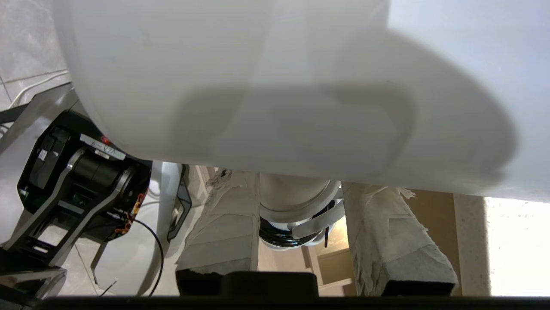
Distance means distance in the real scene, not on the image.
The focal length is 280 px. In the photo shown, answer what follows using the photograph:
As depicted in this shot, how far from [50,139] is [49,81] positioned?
308 millimetres

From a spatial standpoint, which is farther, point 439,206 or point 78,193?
point 78,193

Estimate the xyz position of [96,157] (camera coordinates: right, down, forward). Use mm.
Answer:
(-548, 13, 833)

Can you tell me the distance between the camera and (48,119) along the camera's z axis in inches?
29.96

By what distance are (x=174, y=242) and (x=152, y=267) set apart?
0.328 feet

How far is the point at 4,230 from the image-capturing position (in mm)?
798

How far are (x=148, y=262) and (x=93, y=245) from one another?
0.332 m

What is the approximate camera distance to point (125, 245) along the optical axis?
0.831m

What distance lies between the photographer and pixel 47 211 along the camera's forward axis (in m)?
0.792

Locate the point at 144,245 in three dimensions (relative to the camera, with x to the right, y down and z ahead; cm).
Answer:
(-40.6, 27.8, 83.8)

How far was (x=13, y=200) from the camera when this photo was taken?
0.797 meters

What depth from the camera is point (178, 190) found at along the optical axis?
33.87 inches

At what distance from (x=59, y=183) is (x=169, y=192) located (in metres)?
0.325

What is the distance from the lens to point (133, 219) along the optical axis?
83.6cm

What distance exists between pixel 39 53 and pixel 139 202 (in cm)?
63.0

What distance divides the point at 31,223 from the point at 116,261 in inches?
9.78

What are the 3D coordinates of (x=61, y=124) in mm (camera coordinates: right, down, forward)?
(-606, -82, 771)

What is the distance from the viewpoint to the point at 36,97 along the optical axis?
759 millimetres

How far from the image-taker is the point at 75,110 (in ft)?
2.511
